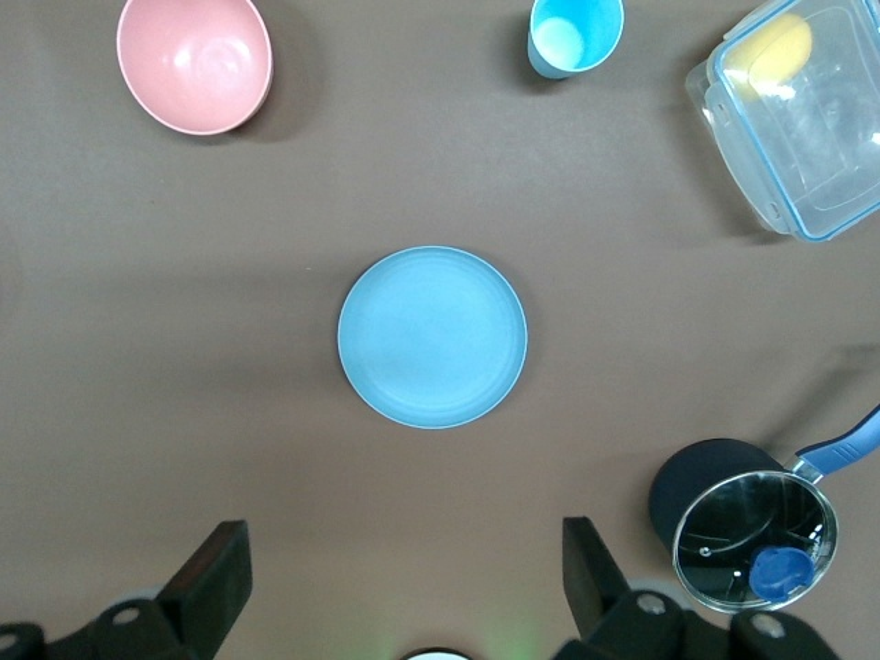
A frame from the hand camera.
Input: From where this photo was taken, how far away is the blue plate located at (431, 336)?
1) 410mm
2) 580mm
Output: 2
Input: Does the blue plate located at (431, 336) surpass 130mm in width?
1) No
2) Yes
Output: 2
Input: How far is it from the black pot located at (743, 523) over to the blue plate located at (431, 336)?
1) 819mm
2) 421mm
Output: 2
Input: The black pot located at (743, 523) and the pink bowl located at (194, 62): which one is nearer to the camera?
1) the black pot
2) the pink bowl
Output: 2
